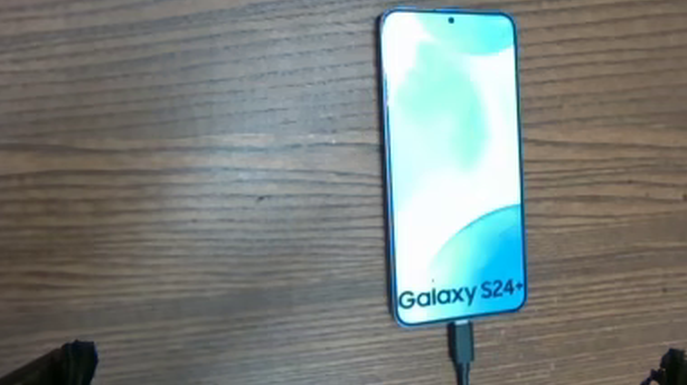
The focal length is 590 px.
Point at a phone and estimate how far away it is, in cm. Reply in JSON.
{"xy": [449, 100], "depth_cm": 29.6}
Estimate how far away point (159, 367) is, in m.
0.261
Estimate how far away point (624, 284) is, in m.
0.343
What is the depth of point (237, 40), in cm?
27.1
